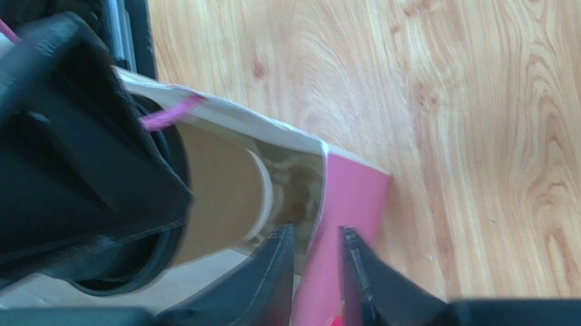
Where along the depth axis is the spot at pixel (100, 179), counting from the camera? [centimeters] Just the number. 12.2
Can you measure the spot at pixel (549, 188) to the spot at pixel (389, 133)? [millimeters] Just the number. 151
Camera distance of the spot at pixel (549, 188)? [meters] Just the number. 0.350
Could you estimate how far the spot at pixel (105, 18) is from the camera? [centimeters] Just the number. 49.1
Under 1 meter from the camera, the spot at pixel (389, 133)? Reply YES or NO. YES
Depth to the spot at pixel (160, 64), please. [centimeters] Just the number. 47.0
